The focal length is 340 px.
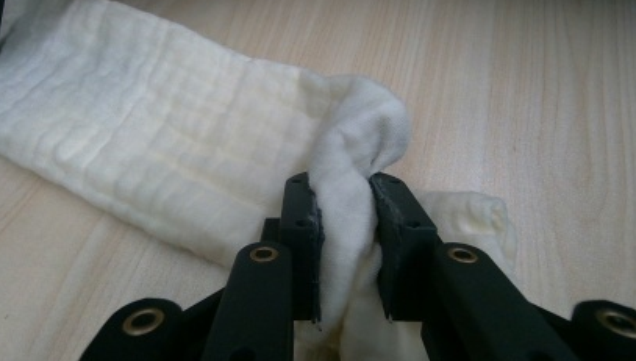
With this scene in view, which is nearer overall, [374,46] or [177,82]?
[177,82]

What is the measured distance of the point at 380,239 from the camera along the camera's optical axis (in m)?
0.090

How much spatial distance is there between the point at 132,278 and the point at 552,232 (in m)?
0.142

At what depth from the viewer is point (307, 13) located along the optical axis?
0.163 meters

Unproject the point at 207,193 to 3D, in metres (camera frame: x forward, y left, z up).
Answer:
(0.099, 0.033, -0.004)

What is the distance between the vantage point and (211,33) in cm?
15.5

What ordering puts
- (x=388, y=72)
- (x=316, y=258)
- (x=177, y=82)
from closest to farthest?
(x=316, y=258) < (x=177, y=82) < (x=388, y=72)

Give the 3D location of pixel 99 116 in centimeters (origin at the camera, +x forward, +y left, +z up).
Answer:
(11.7, 7.6, 2.2)

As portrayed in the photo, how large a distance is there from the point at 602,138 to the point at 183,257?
6.43 inches

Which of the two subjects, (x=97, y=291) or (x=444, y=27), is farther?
(x=444, y=27)

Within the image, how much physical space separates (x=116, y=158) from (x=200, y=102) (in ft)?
0.113

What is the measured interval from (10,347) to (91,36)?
119 millimetres

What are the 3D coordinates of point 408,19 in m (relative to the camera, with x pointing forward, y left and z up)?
(0.164, -0.044, 0.078)

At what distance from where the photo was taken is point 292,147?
0.365ft

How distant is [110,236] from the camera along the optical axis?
0.112 meters

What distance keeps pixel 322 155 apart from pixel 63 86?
105 millimetres

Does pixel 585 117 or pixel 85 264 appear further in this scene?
pixel 585 117

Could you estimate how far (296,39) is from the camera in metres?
0.155

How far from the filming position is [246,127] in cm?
11.6

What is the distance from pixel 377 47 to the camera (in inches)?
6.10

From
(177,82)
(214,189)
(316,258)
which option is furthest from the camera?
(177,82)

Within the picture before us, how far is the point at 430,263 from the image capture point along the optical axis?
7.5cm
